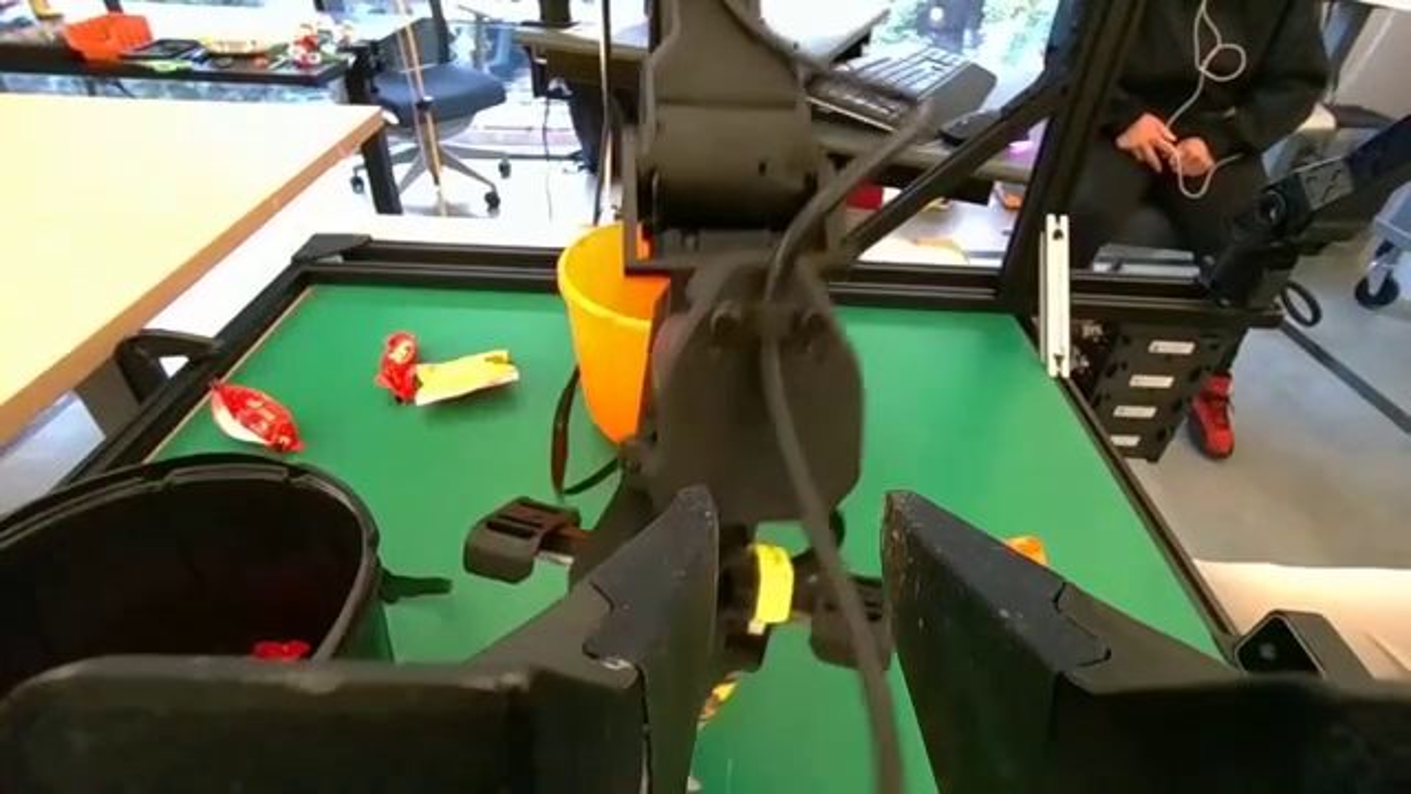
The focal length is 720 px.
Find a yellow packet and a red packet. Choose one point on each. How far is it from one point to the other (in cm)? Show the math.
Yellow packet: at (453, 378), depth ~ 57.1 cm
Red packet: at (252, 417), depth ~ 52.5 cm
Offset across the image ~ 13.7 cm
Depth offset = 57.1 - 52.5 = 4.6 cm
Distance = sqrt(offset across the image**2 + depth offset**2) = sqrt(13.7**2 + 4.6**2) = 14.5 cm
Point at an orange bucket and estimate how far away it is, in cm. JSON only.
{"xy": [609, 345], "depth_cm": 45.4}
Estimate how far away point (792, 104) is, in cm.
27.2
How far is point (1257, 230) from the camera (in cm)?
70.2
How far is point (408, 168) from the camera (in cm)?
275.2
